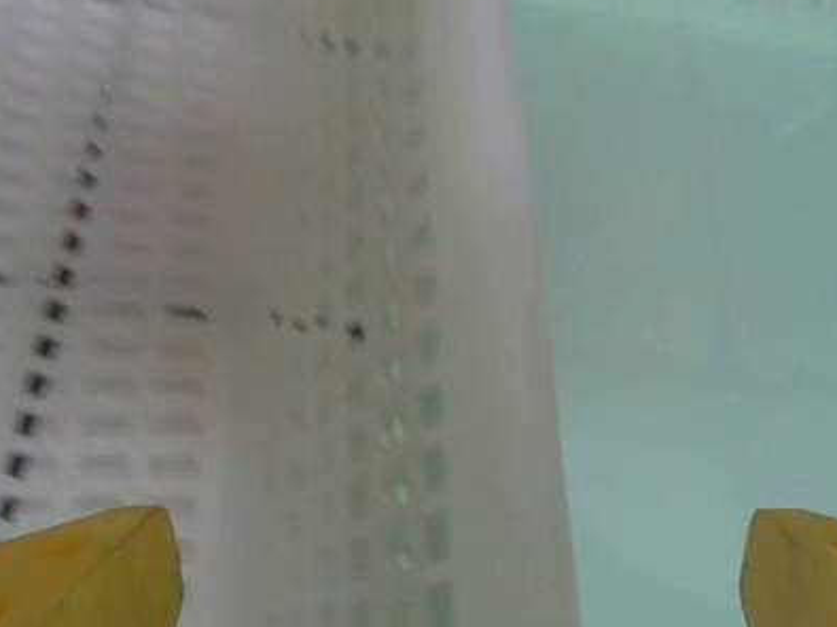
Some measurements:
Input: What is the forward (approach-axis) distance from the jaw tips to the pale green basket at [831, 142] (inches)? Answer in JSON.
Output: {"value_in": 9.5}
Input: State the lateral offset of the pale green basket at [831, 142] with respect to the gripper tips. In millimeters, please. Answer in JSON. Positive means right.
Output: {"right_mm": 146}
